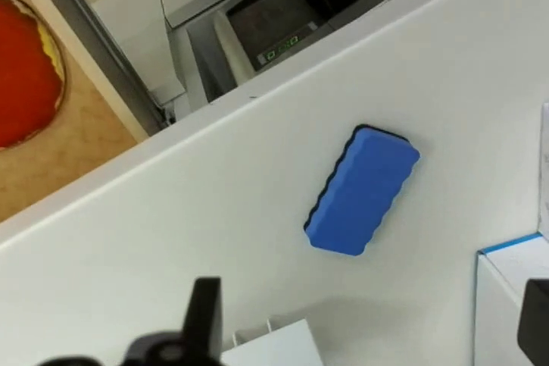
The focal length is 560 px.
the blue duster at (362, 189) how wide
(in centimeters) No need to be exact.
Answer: roughly 6 cm
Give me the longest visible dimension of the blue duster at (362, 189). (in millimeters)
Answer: roughly 109 mm
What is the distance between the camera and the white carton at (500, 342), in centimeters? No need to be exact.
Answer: roughly 55 cm
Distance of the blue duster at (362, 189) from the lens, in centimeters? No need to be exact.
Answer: roughly 44 cm
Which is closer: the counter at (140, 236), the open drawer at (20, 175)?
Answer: the counter
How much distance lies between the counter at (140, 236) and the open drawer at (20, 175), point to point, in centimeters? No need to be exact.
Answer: roughly 20 cm
